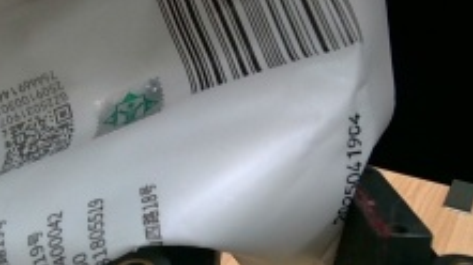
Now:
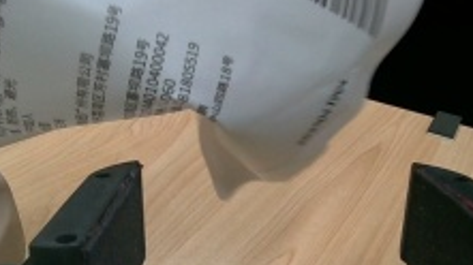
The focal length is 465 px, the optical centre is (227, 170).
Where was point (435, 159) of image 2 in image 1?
[452, 238]
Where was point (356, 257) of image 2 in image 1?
out of view
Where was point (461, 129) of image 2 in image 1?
out of view
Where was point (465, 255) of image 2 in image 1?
on the gripper
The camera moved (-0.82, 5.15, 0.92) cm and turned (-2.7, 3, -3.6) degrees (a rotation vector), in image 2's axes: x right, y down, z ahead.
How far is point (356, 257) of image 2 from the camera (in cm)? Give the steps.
Match in image 1: out of view, so can't triangulate
Depth ≈ 24.1 cm
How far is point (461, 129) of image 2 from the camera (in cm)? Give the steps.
Match in image 1: out of view, so can't triangulate
Depth ≈ 37.5 cm
